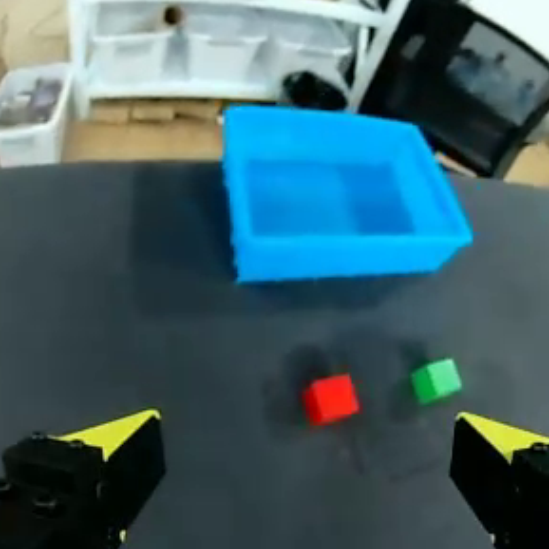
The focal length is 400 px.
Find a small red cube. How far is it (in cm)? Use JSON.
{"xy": [331, 399], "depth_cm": 29.4}
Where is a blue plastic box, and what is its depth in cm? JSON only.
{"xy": [335, 194], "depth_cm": 44.4}
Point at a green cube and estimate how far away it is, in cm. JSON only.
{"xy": [435, 380], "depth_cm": 32.9}
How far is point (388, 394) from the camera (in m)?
0.34
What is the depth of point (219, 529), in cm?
24.3
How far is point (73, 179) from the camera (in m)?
0.35
